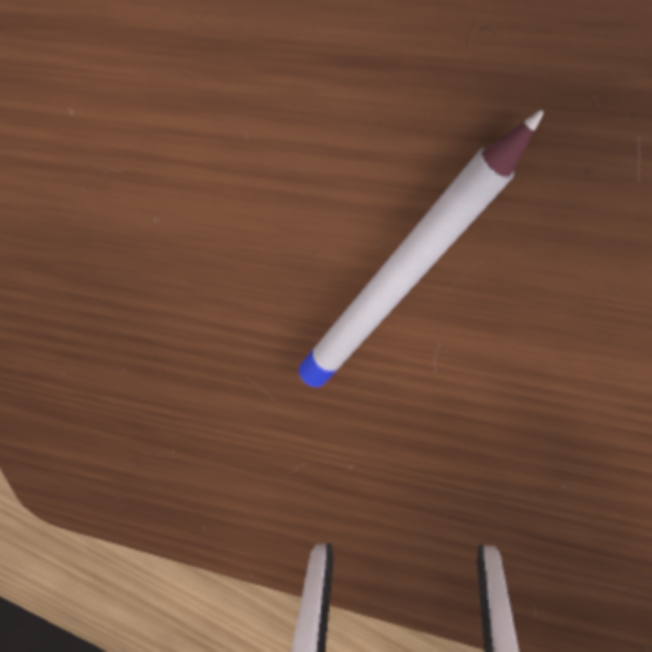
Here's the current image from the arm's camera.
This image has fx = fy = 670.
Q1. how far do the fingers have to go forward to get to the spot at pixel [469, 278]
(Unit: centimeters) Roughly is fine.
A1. 7

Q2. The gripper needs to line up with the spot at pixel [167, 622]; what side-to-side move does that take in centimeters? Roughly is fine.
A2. left 12

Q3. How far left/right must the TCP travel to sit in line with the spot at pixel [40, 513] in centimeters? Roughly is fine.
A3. left 17

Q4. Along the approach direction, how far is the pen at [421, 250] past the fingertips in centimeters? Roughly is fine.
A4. 6

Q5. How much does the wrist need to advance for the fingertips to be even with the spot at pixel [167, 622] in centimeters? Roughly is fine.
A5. 10

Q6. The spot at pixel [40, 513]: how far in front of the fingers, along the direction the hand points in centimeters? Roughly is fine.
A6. 12

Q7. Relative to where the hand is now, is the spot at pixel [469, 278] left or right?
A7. right

